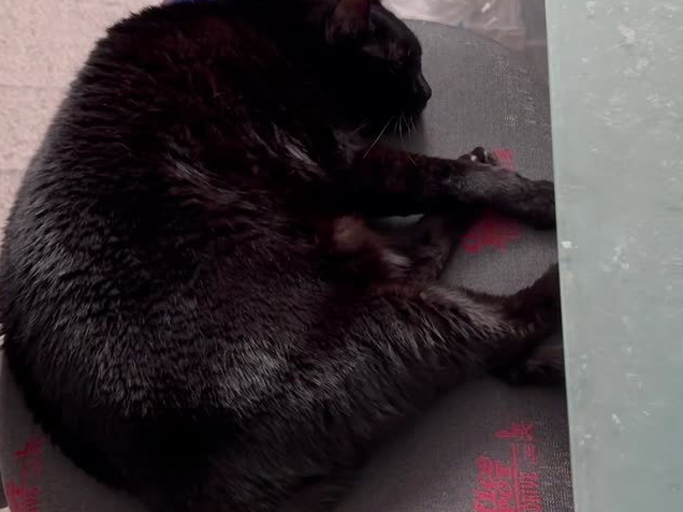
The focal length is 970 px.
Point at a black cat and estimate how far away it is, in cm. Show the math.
Location: (251, 257)
Edges: (102, 480), (404, 26)
Size in pixels = sqrt((404 - 102)^2 + (480 - 26)^2) = 545 px
True size: about 39.5 cm
Distance = focal length * true size / size in pixels = 970 * 39.5 / 545 = 70.3 cm
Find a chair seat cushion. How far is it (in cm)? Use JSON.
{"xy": [439, 463], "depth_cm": 68.7}
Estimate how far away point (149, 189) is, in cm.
70.3
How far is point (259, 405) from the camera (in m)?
0.655
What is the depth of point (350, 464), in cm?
68.7
